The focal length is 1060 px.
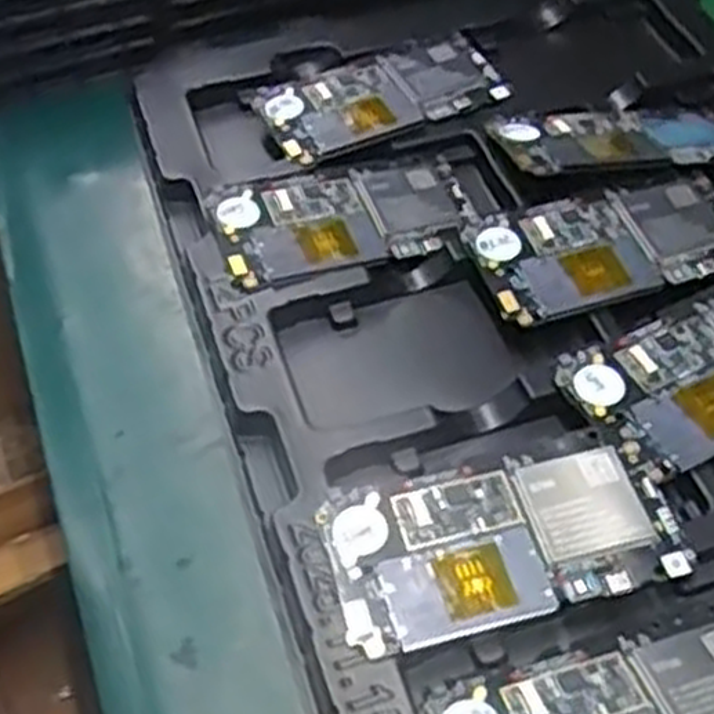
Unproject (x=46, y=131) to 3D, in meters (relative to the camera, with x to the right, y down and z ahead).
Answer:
(-0.170, -0.123, 0.575)

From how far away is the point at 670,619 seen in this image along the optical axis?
38.0 cm

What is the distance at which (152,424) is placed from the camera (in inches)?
17.84

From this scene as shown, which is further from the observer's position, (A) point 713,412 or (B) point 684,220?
(B) point 684,220

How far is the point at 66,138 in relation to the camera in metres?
0.57

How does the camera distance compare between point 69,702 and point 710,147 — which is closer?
point 710,147

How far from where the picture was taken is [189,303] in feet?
1.59

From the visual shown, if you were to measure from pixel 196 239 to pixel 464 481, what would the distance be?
0.18 meters

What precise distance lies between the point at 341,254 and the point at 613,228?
4.97 inches

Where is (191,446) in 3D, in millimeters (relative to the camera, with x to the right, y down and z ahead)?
(-70, 38, 445)

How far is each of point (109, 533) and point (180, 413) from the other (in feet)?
0.20

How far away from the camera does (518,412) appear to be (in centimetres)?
43.5

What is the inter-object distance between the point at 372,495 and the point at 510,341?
0.10 meters

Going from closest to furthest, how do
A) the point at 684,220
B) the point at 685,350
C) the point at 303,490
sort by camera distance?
the point at 303,490 < the point at 685,350 < the point at 684,220

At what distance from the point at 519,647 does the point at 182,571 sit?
0.13 meters

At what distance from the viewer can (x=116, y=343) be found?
48.0 centimetres

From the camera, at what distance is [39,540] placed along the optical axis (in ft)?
2.94

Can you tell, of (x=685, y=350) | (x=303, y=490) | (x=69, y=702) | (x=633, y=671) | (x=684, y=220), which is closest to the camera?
(x=633, y=671)

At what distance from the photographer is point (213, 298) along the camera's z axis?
0.47 m

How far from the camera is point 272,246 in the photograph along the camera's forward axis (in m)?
0.49

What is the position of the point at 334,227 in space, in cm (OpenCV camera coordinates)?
(-1.0, -6.1, 49.6)

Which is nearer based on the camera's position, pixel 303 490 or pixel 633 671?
pixel 633 671

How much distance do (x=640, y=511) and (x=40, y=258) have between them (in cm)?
30.6
